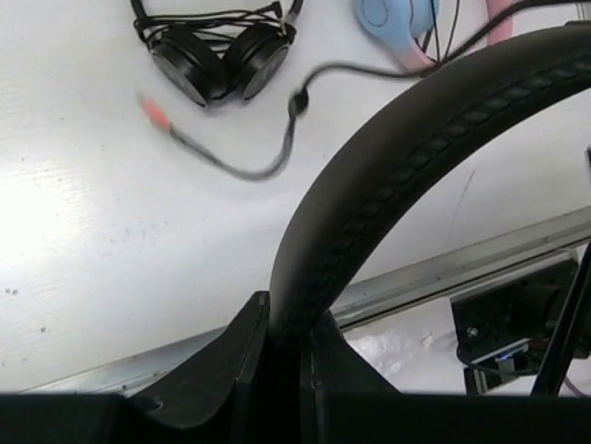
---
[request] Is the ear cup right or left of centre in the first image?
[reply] left
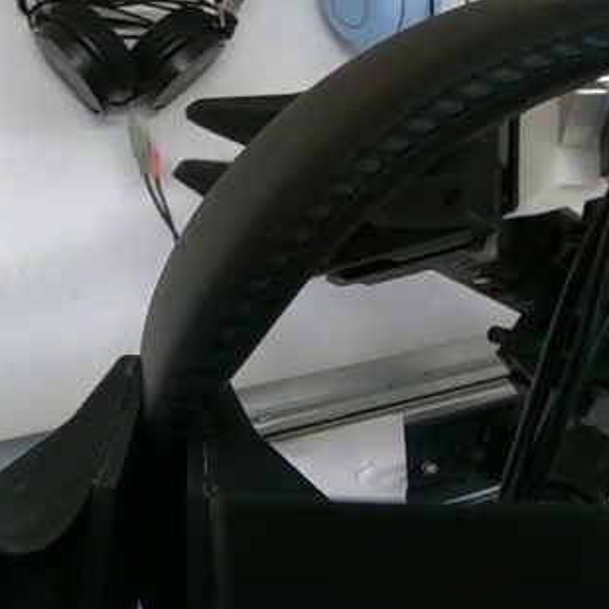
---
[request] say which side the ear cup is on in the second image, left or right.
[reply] left
